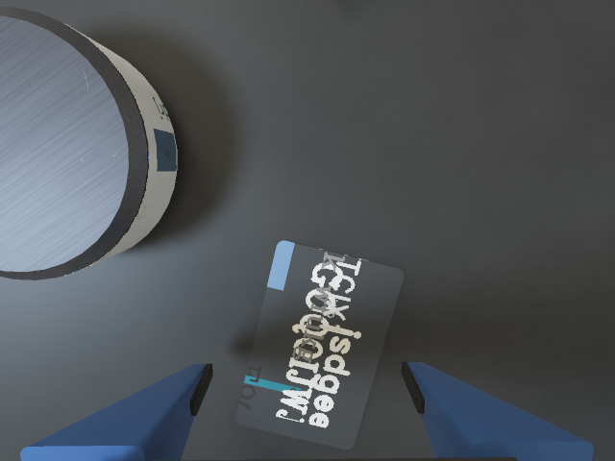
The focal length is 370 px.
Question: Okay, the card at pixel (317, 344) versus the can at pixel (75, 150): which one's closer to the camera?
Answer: It's the can.

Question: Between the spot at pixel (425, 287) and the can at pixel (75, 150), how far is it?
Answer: ~14cm

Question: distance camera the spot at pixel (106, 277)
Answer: It's roughly 16cm from the lens.

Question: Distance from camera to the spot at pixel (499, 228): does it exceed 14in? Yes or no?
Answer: No

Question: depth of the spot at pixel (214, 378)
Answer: Somewhere near 16cm.

